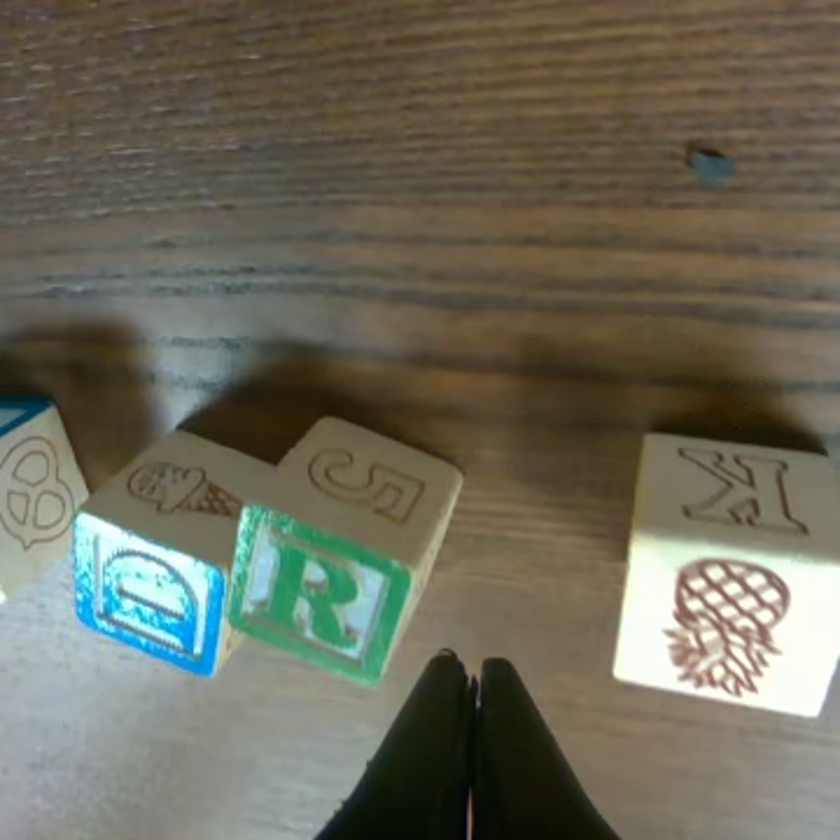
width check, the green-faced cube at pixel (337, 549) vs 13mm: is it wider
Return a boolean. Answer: True
